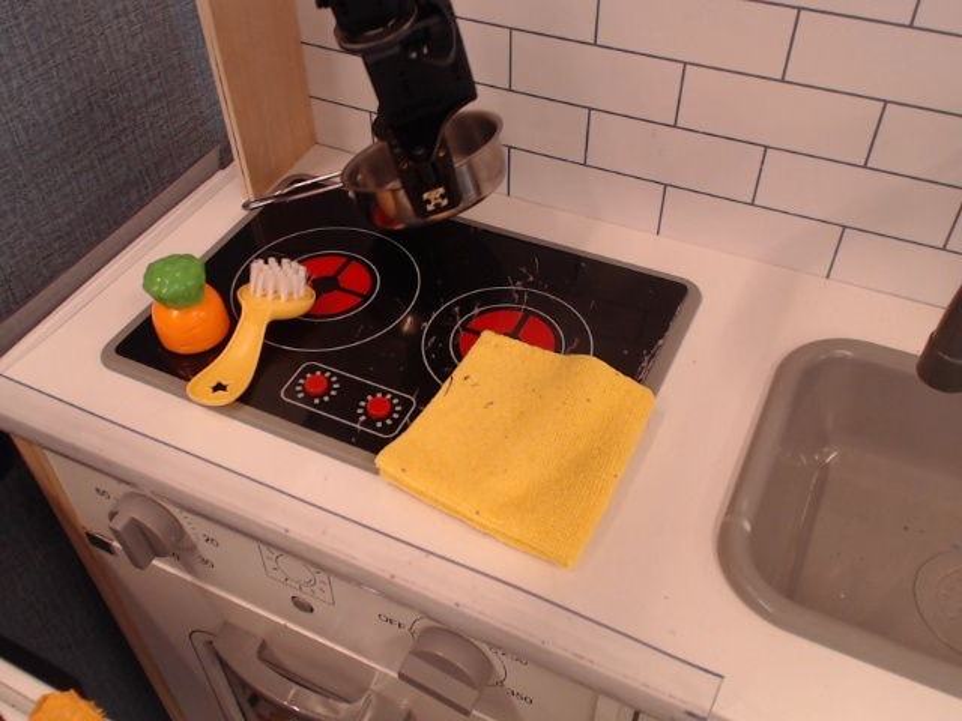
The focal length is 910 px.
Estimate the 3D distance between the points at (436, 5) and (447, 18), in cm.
1.0
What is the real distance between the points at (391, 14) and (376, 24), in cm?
0.9
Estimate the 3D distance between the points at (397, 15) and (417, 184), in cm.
9.4
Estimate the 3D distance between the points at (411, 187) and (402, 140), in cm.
3.6
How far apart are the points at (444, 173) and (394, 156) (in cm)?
2.8
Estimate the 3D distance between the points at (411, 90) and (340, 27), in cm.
4.4
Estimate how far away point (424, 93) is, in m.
0.439
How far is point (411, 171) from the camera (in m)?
0.461
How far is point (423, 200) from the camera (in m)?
0.488
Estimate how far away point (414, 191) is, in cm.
47.3
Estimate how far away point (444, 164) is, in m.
0.463
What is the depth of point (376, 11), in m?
0.405
